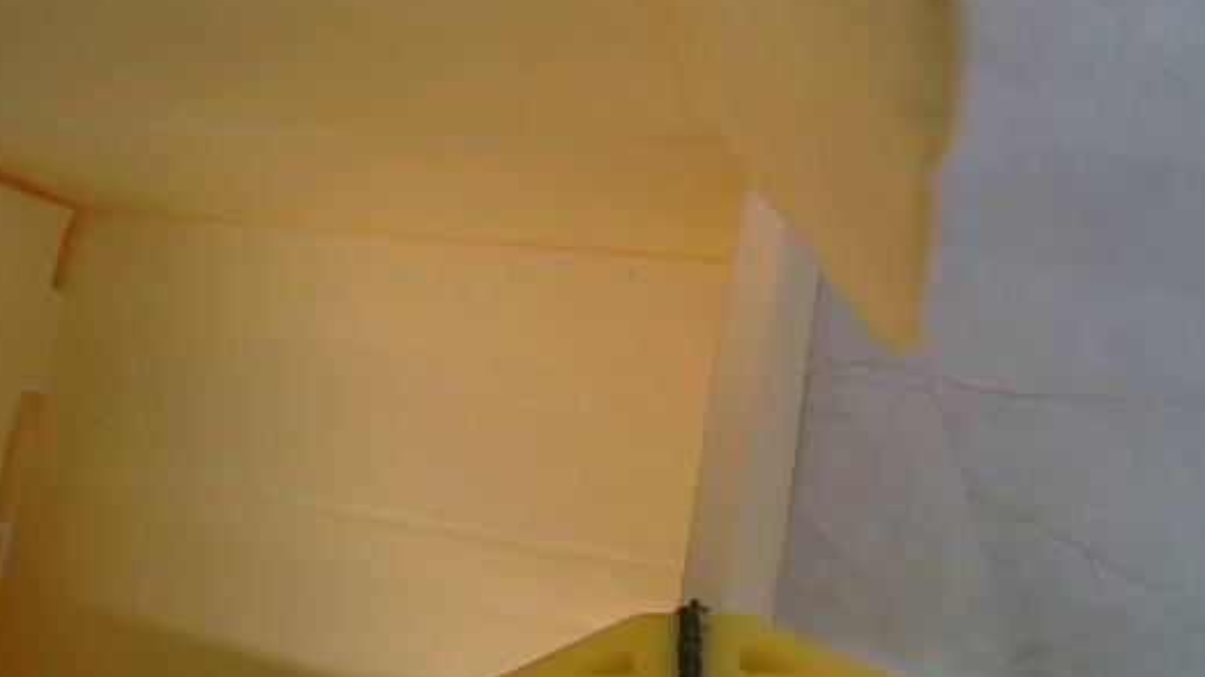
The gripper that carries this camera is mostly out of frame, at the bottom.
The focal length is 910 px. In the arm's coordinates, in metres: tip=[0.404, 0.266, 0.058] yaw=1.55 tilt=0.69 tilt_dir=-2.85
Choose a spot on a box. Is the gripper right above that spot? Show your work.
Box: pixel (379, 295)
Spot straight below the gripper: (757, 612)
Error right in the image ≈ -0.064 m
Error up in the image ≈ 0.052 m
Image right, in the arm's axes = (cos(yaw), sin(yaw)) = (cos(1.55), sin(1.55)) = (0.021, 1.000)
Image up, in the arm's axes = (-sin(yaw), cos(yaw)) = (-1.000, 0.021)
Move = error right × image right + error up × image up = -0.064 × (0.021, 1.000) + 0.052 × (-1.000, 0.021) = (-0.053, -0.063) m
New position = tip + move = (0.404, 0.266) + (-0.053, -0.063) = (0.351, 0.203) m
Distance to move = √((-0.053)² + (-0.063)²) = 0.082 m
Lined up (within 0.02 m)? 0.082 ≥ 0.02, so no
